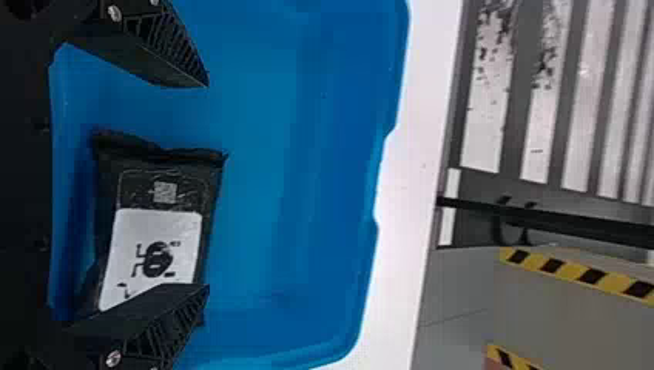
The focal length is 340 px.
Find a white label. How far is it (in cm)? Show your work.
Position in the image: (155, 238)
Edge pixels: (110, 257), (194, 267)
Apparent span = √((194 - 110)² + (267 - 257)²) = 85 px
Real span ≈ 5.4 cm
Depth = focal length · real span / apparent span = 340 · 5.4 / 85 = 21.6 cm
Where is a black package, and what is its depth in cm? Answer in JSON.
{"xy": [158, 182], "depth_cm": 22.0}
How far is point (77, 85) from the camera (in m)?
0.21
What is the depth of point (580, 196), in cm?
290.6
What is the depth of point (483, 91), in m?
1.86
